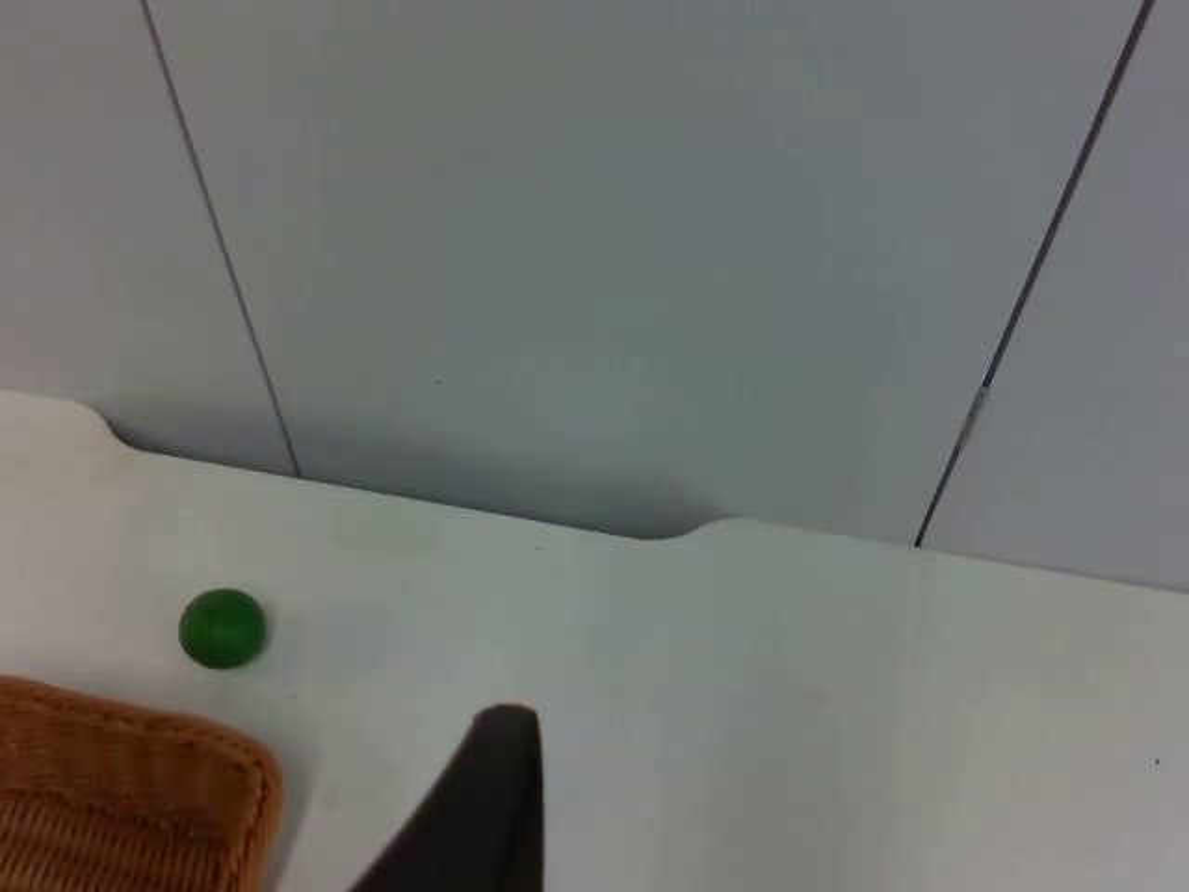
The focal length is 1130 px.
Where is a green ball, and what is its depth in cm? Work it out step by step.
Position in the image: (223, 629)
Edge pixels: (224, 588), (224, 669)
Apparent size = 669 - 588 = 81 px
Physical size ≈ 4.4 cm
Distance from the camera = focal length * physical size / apparent size = 1130 * 4.4 / 81 = 61.4 cm
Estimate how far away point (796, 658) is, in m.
0.641
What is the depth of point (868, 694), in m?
0.628
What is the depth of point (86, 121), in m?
0.560
